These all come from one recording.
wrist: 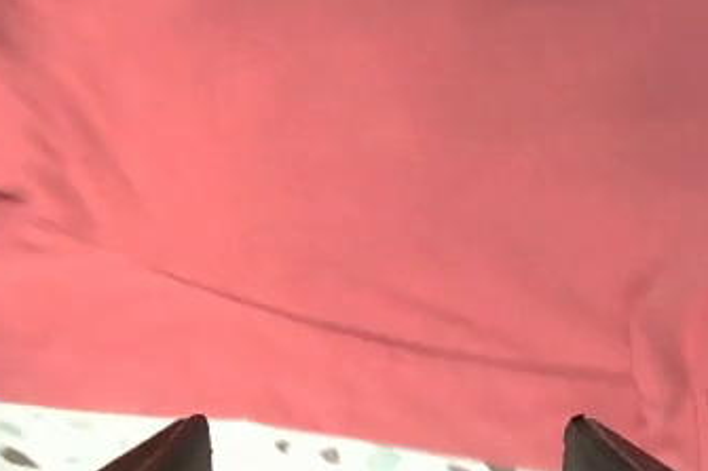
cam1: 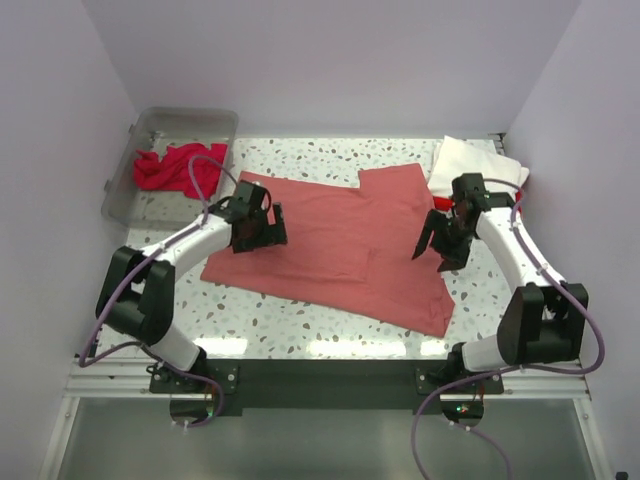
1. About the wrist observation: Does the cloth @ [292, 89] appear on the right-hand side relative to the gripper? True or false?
False
